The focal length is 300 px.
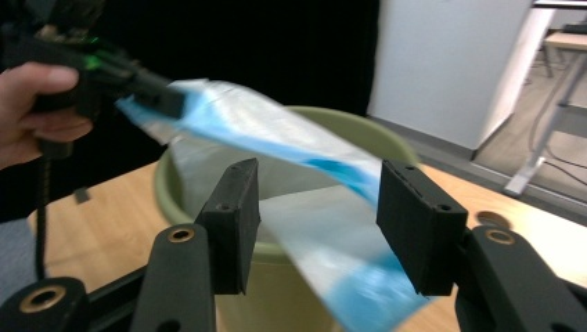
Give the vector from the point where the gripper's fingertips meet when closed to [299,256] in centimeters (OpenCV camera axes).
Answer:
(-0.5, 4.1, 5.2)

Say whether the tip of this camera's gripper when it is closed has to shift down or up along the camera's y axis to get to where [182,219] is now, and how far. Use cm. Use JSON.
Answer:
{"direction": "down", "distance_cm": 2.5}

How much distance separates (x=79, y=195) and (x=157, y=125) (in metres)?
0.405

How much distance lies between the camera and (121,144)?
1176 mm

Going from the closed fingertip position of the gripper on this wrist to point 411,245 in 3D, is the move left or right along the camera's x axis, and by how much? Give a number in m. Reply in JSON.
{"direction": "right", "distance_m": 0.023}

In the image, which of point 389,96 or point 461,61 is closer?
point 461,61

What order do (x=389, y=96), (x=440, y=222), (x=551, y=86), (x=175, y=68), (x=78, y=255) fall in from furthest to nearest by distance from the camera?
(x=551, y=86) → (x=389, y=96) → (x=175, y=68) → (x=78, y=255) → (x=440, y=222)

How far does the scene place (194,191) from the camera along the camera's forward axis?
265 mm

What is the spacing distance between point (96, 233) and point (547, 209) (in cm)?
178.4

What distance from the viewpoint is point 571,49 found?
1.123 metres

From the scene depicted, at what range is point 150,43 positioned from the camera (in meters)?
1.134

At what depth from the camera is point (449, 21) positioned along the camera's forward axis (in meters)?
1.566

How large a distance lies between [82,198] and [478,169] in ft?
6.042

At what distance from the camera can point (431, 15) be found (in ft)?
5.273

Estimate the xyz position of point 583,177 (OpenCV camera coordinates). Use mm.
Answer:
(1572, 60, 1611)

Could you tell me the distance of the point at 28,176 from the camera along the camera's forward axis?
41.29 inches

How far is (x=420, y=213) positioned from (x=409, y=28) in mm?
1923

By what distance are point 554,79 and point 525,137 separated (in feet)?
5.617

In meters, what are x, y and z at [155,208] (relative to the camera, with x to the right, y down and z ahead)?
(-0.227, 0.069, 0.499)

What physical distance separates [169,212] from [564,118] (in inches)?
76.57

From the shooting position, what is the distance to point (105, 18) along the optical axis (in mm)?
1015

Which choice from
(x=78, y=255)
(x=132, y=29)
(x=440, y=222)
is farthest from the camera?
(x=132, y=29)

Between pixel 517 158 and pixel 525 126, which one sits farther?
pixel 525 126

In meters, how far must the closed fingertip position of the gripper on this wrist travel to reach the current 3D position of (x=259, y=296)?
0.136

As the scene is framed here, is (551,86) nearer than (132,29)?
No

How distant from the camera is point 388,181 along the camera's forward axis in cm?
9.4

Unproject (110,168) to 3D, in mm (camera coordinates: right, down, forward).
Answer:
(-715, 6, 1173)
